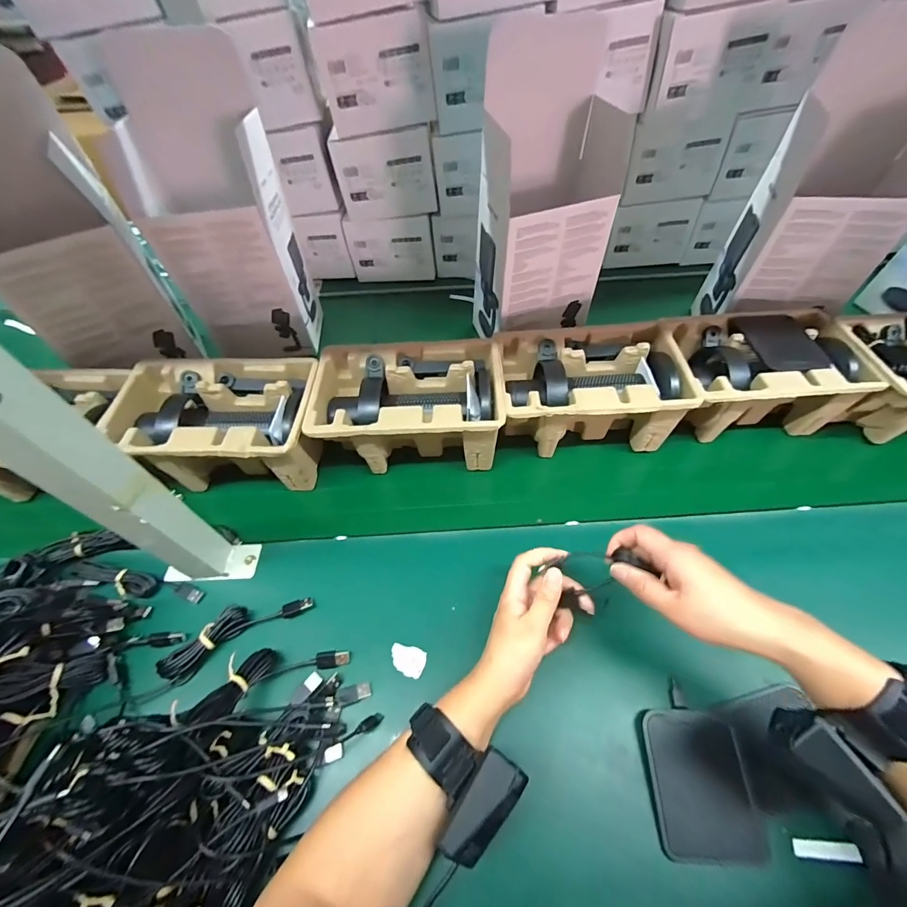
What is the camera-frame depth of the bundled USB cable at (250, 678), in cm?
37.6
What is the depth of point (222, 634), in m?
0.40
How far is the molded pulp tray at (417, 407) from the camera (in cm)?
51.3
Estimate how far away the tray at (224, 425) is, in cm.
49.8
